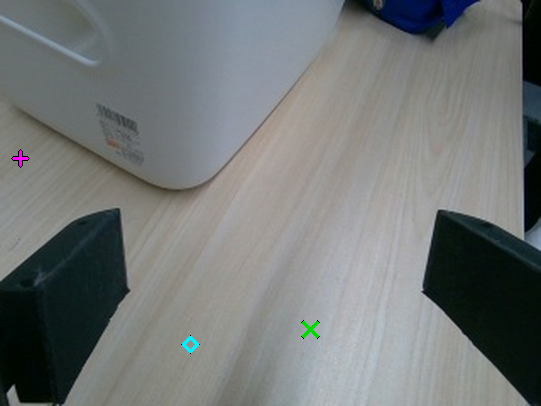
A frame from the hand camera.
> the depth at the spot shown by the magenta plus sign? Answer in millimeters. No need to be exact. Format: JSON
{"result_mm": 221}
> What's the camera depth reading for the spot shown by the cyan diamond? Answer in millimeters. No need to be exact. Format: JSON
{"result_mm": 181}
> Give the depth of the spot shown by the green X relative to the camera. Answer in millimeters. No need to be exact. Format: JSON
{"result_mm": 197}
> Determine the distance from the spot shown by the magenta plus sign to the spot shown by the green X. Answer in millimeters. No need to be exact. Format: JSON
{"result_mm": 205}
